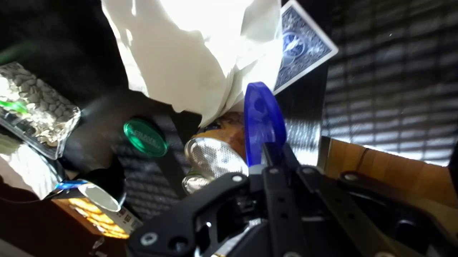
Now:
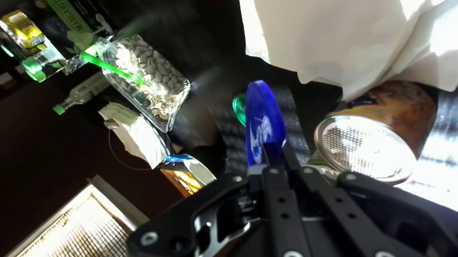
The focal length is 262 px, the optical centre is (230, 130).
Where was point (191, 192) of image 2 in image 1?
[90, 218]
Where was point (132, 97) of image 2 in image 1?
[13, 126]
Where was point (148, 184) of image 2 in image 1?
[35, 218]
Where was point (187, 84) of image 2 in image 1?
[77, 111]
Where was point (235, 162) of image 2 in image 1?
[134, 181]
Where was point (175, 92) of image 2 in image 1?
[63, 120]
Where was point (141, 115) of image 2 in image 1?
[25, 143]
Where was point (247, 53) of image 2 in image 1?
[130, 87]
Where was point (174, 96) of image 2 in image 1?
[63, 123]
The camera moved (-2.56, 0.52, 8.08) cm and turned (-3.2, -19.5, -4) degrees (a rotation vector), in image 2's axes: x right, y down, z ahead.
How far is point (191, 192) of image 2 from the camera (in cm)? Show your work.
Same point in image 1: (90, 218)
Lens distortion: small
With the camera's turn undone = (90, 218) rotated by (3.2, 19.5, 4) degrees = (187, 187)
Parallax in y = 187 - 192 = -5 px, too small to triangulate
Estimated depth ≈ 87.3 cm
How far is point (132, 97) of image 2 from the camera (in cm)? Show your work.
Same point in image 1: (13, 126)
Lens distortion: small
With the camera's turn undone = (13, 126) rotated by (3.2, 19.5, 4) degrees = (135, 104)
Parallax in y = 104 - 97 = 7 px, too small to triangulate
Estimated depth ≈ 55.8 cm
